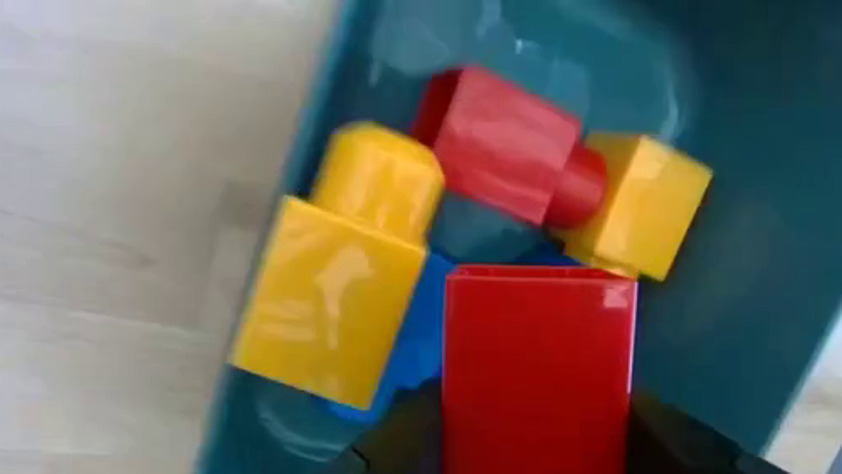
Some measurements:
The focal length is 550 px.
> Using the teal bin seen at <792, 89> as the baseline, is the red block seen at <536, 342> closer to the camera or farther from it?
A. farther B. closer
B. closer
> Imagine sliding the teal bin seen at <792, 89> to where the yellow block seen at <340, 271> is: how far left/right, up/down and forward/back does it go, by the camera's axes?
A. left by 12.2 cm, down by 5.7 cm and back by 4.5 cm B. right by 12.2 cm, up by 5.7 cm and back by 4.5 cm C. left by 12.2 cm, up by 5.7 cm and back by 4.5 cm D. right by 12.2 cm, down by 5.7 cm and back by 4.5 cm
A. left by 12.2 cm, down by 5.7 cm and back by 4.5 cm
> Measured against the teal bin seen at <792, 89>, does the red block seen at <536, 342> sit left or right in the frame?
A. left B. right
A. left
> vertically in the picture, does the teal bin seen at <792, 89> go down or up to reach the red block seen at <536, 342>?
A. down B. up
A. down
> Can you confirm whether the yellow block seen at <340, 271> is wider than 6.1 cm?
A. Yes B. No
B. No
